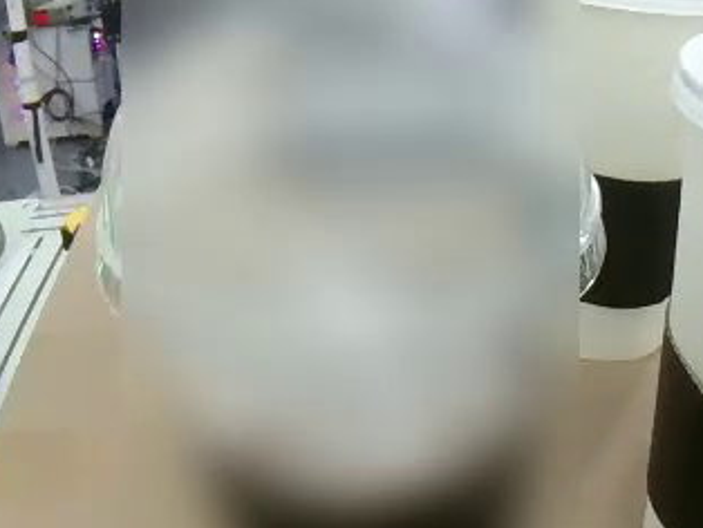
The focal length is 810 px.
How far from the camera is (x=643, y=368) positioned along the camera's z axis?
1.058 feet

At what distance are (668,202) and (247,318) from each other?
21.0 cm

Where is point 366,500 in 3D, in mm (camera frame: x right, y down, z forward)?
(2, 41, 138)

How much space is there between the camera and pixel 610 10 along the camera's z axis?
0.240 metres

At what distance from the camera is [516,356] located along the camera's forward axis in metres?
0.124

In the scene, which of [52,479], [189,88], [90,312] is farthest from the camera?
[90,312]

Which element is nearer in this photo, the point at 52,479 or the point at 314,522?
the point at 314,522

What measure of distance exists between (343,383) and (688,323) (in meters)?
0.104

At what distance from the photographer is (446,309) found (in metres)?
0.112

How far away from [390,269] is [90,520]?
0.207 meters

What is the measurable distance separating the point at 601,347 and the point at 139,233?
0.249m

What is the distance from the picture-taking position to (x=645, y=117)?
0.257m

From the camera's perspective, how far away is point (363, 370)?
11.6cm

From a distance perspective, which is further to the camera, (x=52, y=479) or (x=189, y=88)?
(x=52, y=479)

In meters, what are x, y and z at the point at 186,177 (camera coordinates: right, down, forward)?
(-0.025, -0.013, 0.119)

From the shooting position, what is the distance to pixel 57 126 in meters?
2.924

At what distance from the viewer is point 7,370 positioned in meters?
0.587

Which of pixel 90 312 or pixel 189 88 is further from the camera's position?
pixel 90 312

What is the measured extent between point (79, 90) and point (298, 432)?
300.5cm

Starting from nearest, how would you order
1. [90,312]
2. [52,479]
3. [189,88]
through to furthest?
[189,88]
[52,479]
[90,312]

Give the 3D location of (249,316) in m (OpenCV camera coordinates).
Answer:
(-0.014, 0.007, 0.114)

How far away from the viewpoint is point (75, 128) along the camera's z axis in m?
2.929

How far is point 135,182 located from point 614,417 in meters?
0.232
